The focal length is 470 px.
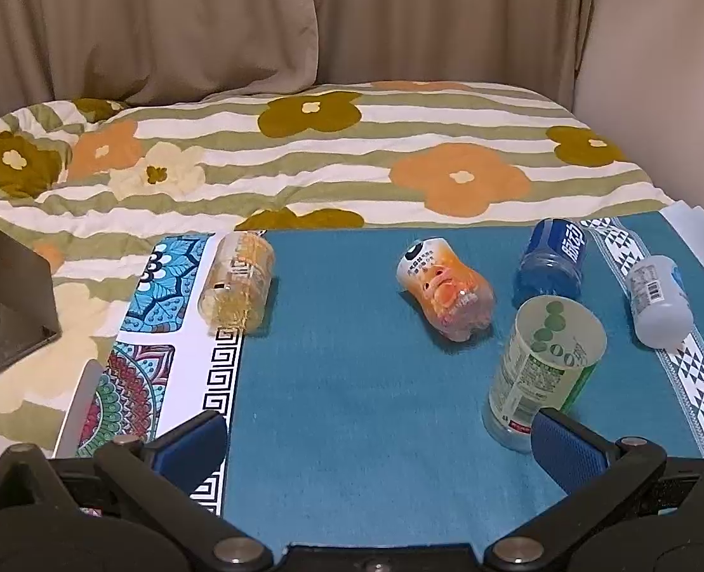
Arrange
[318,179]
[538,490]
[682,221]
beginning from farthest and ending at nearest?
[318,179]
[682,221]
[538,490]

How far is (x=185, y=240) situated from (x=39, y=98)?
128.9 centimetres

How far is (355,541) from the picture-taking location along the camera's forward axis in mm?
284

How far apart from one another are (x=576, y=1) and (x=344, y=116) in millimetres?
881

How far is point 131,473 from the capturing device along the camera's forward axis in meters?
0.080

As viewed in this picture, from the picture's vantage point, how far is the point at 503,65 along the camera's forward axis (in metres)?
1.442

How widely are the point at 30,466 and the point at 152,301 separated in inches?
15.88

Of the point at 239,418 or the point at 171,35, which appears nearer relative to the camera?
the point at 239,418

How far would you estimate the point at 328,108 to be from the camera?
115.8 cm

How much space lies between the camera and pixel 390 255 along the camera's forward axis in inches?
19.55

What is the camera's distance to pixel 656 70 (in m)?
0.971

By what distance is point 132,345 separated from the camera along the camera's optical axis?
41.2 cm

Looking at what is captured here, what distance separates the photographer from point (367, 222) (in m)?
0.848

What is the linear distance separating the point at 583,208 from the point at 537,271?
54.6 centimetres

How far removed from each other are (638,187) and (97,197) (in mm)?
1177

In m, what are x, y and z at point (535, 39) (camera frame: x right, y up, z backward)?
(0.609, 0.849, -1.366)

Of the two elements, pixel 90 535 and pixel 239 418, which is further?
pixel 239 418

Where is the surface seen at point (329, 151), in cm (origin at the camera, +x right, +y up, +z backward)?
(-5.1, 30.0, -102.9)

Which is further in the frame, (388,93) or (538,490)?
(388,93)

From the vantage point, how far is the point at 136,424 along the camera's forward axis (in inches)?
13.85

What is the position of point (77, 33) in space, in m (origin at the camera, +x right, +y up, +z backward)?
(-0.889, 0.813, -1.175)

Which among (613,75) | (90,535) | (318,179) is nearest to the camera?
(90,535)

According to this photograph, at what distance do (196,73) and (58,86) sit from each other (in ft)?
1.655
